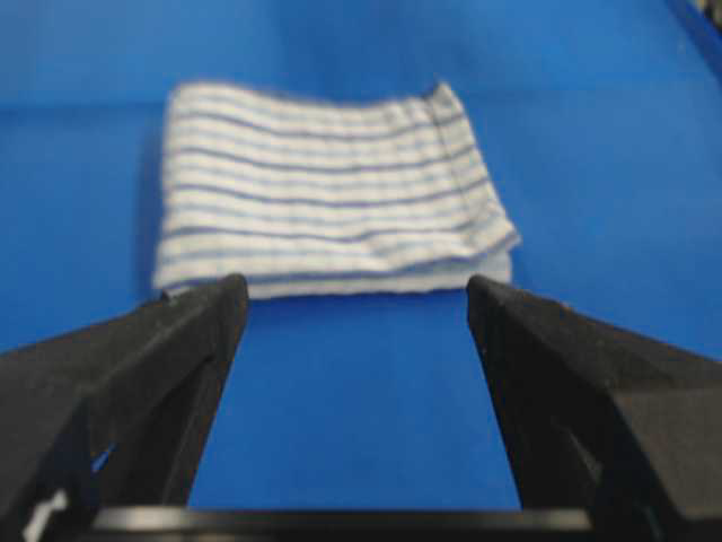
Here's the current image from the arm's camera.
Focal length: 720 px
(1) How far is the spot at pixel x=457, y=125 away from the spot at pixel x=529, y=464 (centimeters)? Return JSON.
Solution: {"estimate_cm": 33.0}
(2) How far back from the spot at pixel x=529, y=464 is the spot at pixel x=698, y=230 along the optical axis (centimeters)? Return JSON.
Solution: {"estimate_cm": 27.0}
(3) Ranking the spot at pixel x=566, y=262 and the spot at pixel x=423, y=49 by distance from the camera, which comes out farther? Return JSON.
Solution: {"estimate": "spot at pixel x=423, y=49"}
